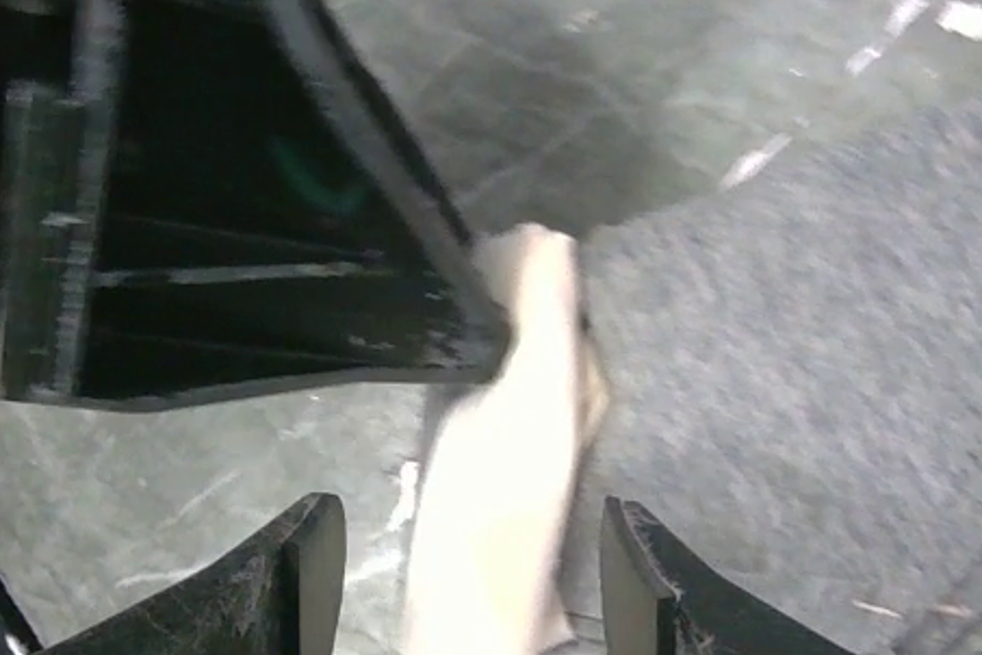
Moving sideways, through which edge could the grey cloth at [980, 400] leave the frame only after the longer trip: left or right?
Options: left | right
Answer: left
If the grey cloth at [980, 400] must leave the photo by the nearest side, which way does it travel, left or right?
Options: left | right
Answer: right
